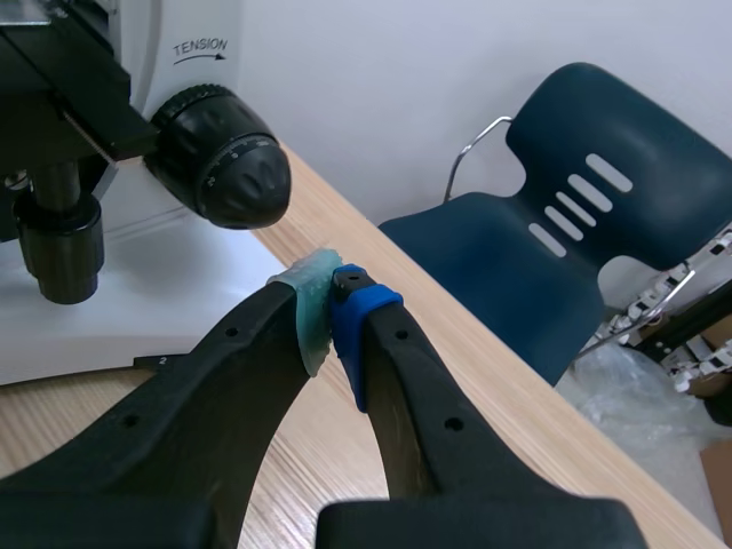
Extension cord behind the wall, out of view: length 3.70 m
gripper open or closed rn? It's closed, with the fingertips touching.
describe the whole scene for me A black gripper with teal and blue wraps on its fingertips is over a light wood-grain table. On the left is a white machine with black knobs and the word TENSION printed on it. A dark blue chair with slots in its back sits beyond the table, with some clear plastic on the floor near it.
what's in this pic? A wrist-camera view of a black two-finger gripper above a wooden table, next to a white machine with black knobs and a dark blue chair.
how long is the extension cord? The extension cord is 3.70 m long.
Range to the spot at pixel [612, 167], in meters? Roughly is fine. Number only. 0.90
